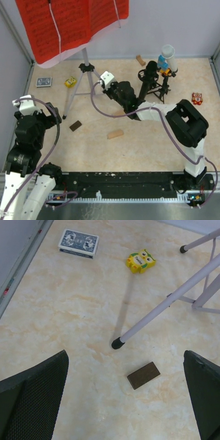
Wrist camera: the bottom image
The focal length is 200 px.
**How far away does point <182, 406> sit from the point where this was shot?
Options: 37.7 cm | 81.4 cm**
37.7 cm

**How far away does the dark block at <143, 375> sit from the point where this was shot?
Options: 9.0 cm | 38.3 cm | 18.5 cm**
38.3 cm

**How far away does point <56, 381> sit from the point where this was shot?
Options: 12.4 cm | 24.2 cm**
12.4 cm

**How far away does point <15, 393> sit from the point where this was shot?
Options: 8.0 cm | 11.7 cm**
8.0 cm

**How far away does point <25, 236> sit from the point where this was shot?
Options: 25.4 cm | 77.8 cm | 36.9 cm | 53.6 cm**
53.6 cm

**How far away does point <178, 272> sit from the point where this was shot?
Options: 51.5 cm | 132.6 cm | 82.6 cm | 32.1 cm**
51.5 cm

